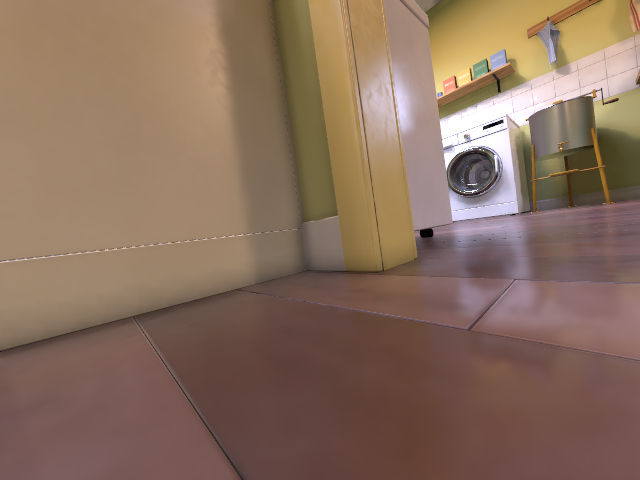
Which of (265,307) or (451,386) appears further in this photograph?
(265,307)

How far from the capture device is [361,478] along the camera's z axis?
2.87 inches

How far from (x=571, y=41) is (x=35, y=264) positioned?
356.1 cm

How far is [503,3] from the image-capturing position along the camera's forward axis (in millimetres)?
2441

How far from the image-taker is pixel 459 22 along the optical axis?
2728 millimetres

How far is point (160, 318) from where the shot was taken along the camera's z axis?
296mm

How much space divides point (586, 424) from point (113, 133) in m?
0.471

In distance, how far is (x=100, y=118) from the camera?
1.030 feet

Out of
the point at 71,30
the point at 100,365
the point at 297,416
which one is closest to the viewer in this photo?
the point at 297,416

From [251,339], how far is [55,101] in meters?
0.361

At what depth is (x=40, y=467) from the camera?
0.309 ft

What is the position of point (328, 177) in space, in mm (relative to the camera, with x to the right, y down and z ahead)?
(16, -115, 457)

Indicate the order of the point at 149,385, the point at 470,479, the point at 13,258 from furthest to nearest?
the point at 13,258 > the point at 149,385 > the point at 470,479

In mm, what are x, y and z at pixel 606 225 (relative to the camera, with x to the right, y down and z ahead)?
(662, -34, 574)

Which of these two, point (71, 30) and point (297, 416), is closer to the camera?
point (297, 416)

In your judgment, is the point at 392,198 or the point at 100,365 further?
the point at 392,198

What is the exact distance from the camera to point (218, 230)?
0.401 m

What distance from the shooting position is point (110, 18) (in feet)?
1.078

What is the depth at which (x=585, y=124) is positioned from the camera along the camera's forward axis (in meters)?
1.857

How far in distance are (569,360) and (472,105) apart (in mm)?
3406

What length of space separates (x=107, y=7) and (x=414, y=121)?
0.762 m

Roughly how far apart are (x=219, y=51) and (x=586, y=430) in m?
0.576

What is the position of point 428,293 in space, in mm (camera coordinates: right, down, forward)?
(106, 52, 243)
